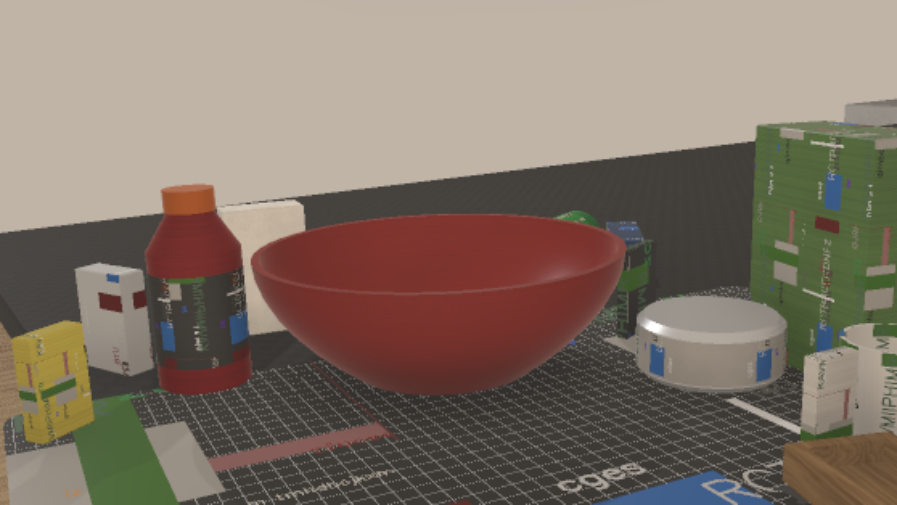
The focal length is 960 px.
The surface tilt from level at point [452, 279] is 49 degrees.
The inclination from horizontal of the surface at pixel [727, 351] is 89 degrees.
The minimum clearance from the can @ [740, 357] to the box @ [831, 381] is 7.3cm.
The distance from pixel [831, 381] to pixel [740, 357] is 8.7cm.
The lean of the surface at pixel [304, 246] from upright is 12 degrees.
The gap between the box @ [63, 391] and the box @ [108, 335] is 6.9cm.
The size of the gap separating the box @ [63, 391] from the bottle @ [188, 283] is 5.1cm.
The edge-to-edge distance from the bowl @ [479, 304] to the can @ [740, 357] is 2.1cm.
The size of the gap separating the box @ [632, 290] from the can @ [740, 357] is 3.1cm.
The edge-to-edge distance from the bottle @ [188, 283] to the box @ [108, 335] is 1.9cm.
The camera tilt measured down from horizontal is 12 degrees.
